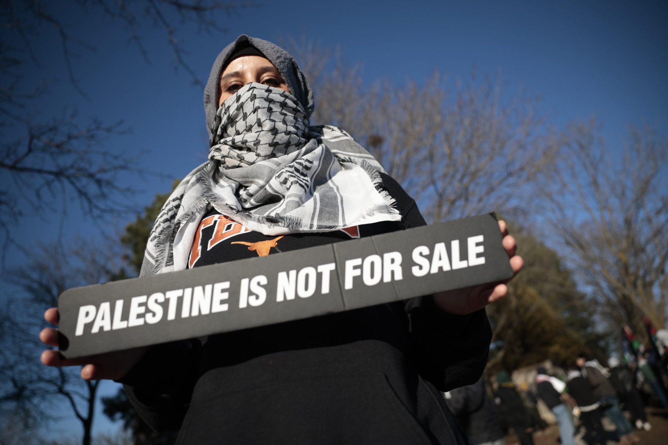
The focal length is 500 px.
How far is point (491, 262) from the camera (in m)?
0.66
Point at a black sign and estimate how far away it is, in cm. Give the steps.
Pixel: (282, 287)
Edge pixels: (61, 327), (502, 247)
Size in the image = √((502 − 61)² + (327 − 247)²) = 448 px
True size ≈ 60.0 cm
Distance from the camera = focal length × true size ÷ size in the image = 500 × 60.0 ÷ 448 = 67.0 cm
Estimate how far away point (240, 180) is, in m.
0.99
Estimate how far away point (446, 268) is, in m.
0.66
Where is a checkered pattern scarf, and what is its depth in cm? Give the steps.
Pixel: (271, 177)
Edge pixels: (165, 203), (371, 157)
Size in the image = √((371 − 165)² + (203 − 157)²) = 211 px
True size ≈ 41.3 cm
Distance from the camera = focal length × true size ÷ size in the image = 500 × 41.3 ÷ 211 = 97.9 cm
